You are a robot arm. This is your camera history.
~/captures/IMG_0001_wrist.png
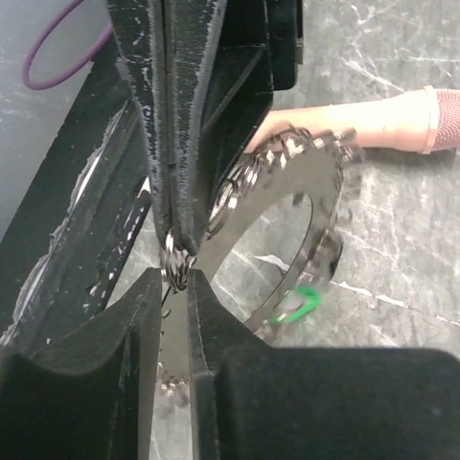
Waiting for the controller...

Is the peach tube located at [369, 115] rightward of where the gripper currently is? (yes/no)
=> yes
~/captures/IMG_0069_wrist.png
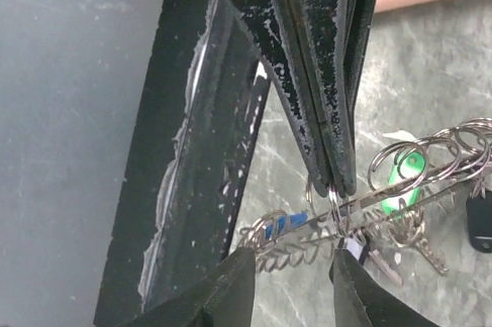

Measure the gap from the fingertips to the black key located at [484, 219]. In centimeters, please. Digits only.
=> 18.4
